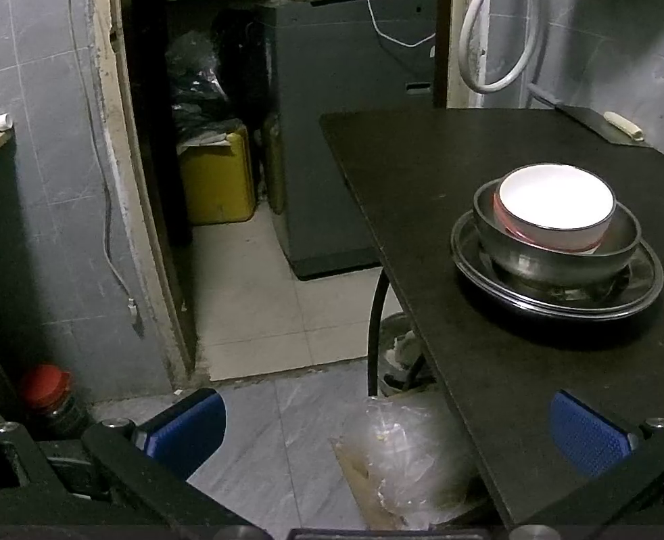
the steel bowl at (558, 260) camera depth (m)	0.295
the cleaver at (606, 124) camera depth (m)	0.701
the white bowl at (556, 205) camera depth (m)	0.320
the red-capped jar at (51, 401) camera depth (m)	0.995
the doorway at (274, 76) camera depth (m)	1.293
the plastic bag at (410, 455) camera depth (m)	0.671
